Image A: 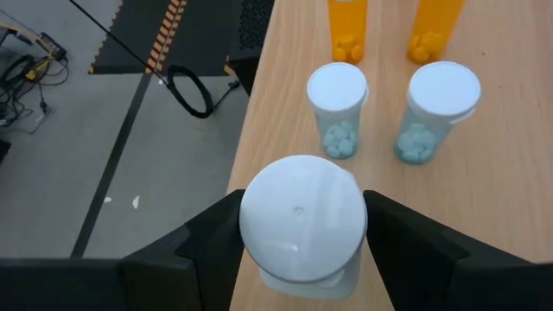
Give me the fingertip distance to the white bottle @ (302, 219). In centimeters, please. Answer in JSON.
{"estimate_cm": 2.7}
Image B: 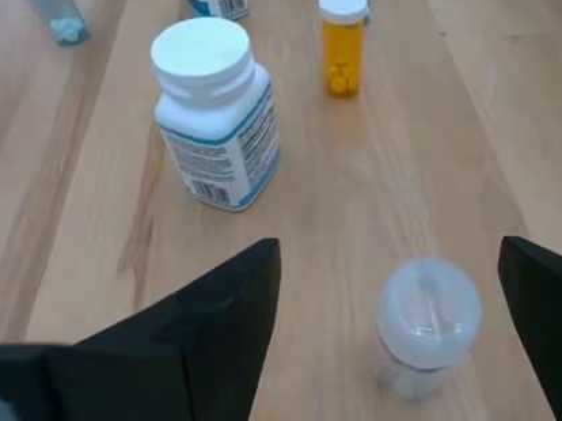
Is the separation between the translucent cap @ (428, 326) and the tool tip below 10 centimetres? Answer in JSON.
{"estimate": true}
